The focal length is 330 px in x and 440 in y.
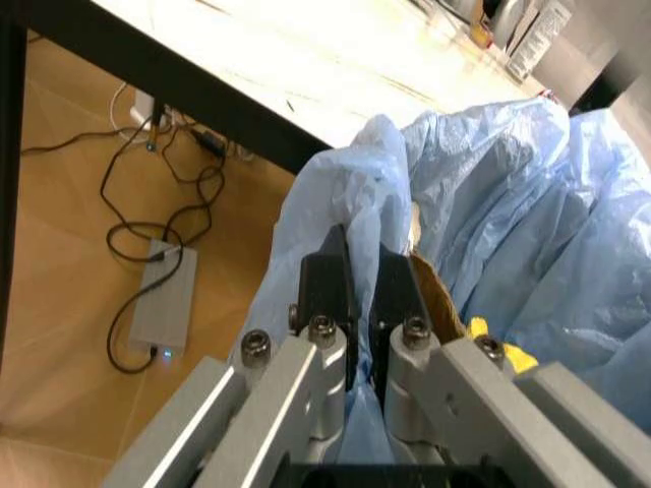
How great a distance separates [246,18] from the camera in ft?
0.984

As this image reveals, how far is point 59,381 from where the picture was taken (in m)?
0.747

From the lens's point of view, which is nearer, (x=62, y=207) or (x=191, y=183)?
(x=62, y=207)

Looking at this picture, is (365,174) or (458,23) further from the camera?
(458,23)

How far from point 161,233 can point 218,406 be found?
108.9 cm

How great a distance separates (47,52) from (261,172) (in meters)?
0.815

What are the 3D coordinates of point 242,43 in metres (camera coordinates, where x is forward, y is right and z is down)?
(0.277, -0.068, -0.128)

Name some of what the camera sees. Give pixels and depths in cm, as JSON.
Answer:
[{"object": "blue bag", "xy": [488, 194], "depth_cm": 21.8}]

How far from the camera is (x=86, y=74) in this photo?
1204 mm

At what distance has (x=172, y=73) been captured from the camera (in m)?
0.243

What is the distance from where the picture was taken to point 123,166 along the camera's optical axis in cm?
109.7

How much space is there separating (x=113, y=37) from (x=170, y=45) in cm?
4.0

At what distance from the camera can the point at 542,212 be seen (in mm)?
216

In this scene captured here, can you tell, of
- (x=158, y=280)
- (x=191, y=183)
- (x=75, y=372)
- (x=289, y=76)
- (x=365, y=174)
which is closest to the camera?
(x=365, y=174)

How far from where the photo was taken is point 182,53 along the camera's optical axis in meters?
0.234

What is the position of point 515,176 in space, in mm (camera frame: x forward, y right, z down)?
(213, 125, -33)

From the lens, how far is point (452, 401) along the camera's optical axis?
3.03 inches

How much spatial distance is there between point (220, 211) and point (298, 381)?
1.196 m
